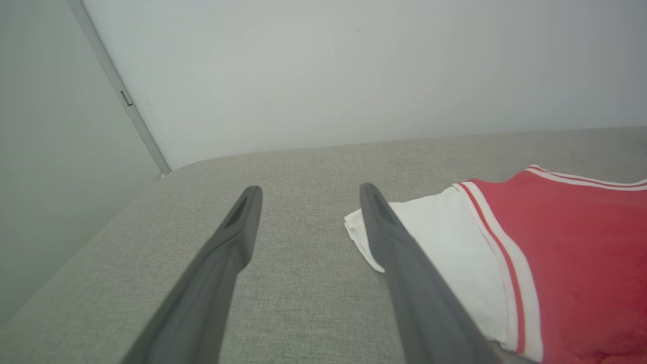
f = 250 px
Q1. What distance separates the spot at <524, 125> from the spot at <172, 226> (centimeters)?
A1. 68.3 centimetres

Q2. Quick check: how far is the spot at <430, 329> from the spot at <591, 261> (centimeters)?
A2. 19.7 centimetres

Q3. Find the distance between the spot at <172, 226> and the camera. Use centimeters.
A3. 29.1 centimetres

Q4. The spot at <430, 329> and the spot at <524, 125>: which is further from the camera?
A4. The spot at <524, 125>

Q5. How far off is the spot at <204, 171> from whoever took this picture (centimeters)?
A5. 41.4 centimetres

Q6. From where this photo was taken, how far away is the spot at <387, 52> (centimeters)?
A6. 48.5 centimetres

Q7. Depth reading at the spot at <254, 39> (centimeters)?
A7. 50.0 centimetres

